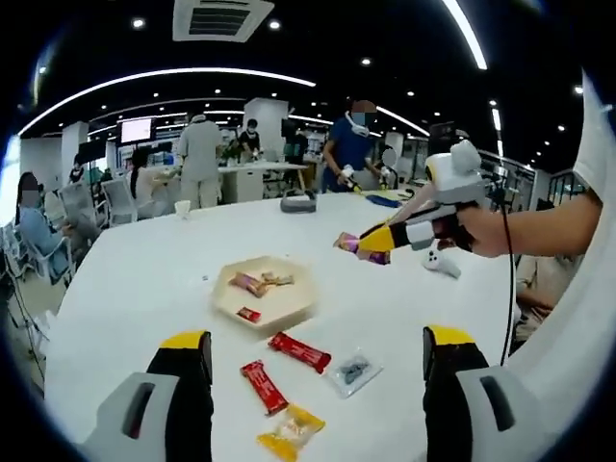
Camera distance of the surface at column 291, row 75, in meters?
about 3.234 m
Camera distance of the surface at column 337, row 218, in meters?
about 0.880 m
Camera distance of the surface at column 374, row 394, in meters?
about 0.215 m
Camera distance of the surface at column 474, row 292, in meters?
about 0.428 m
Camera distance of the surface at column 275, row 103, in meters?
about 4.880 m
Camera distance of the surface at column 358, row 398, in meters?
about 0.210 m
